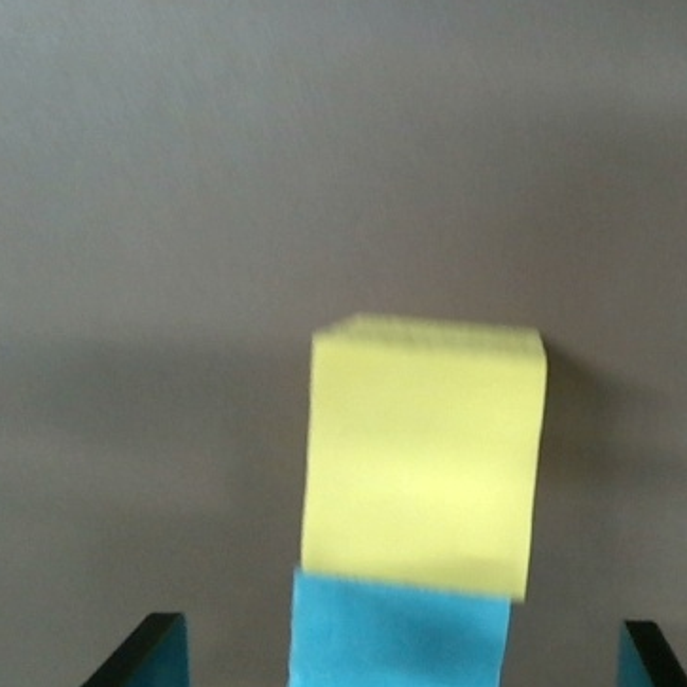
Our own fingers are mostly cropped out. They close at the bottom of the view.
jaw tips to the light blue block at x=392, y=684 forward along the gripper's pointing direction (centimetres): 2
